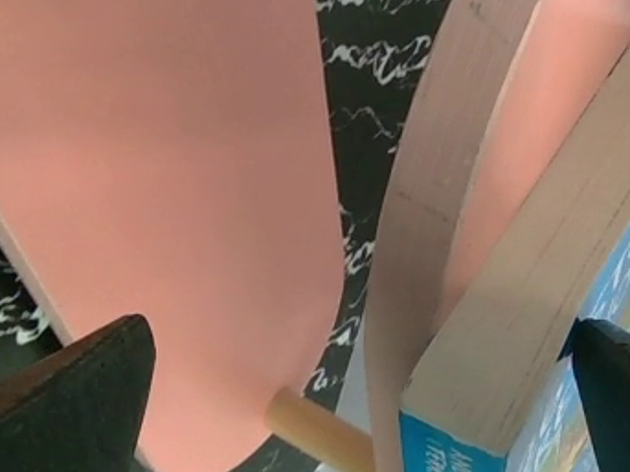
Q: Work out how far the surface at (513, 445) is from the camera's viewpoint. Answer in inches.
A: 4.7 in
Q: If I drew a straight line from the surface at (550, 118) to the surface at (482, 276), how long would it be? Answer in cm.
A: 3.4 cm
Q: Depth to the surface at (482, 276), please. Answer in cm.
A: 13.6 cm
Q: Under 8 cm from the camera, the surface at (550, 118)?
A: no
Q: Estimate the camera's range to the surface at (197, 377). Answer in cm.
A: 39.0 cm
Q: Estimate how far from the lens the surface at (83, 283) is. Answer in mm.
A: 297 mm
